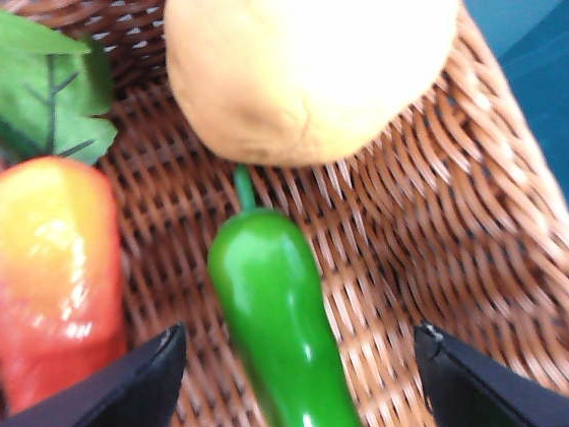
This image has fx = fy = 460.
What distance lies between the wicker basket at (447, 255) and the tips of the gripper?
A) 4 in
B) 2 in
B) 2 in

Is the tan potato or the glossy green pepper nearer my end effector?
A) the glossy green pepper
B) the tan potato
A) the glossy green pepper

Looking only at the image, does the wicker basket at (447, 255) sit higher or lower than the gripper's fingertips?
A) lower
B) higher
B) higher

